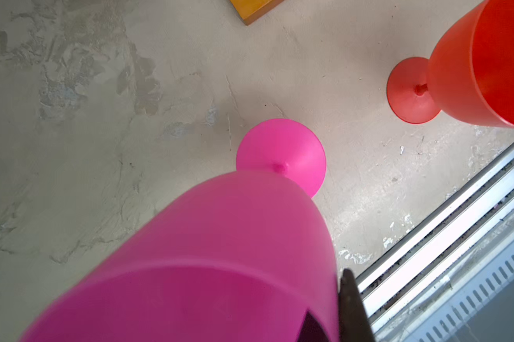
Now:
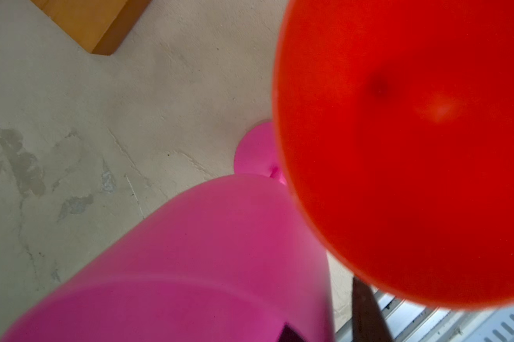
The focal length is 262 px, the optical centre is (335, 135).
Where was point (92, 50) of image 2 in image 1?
[245, 18]
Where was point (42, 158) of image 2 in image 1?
[164, 86]
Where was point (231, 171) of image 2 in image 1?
[308, 127]
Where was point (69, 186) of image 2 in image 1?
[178, 112]
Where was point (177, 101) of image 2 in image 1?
[284, 68]
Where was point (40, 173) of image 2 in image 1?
[158, 97]
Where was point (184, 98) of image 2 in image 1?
[289, 68]
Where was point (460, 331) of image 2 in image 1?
[451, 286]
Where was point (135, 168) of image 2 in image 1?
[237, 110]
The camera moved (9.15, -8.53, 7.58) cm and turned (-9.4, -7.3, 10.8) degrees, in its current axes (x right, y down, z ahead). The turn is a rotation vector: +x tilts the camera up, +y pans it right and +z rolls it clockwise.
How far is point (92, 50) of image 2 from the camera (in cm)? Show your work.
Match in image 1: (245, 18)
Lens distortion: small, but non-square pixels can throw off triangulation
Depth: about 19.0 cm
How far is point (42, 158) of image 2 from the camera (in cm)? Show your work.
Match in image 1: (164, 86)
Lens distortion: small
Corrected for the turn = (164, 86) rotated by (9.4, 7.3, -10.8) degrees = (194, 75)
Disparity in x = 194 - 42 = 152 px
Pixels from centre = 194 - 335 = -141 px
Depth = (focal length * move right - pixels from centre * move ahead) / disparity = (262 * 9.15 - (-141) * 7.58) / 152 = (2397.3 - (-1068.78)) / 152 = 3466.08 / 152 = 22.8 cm
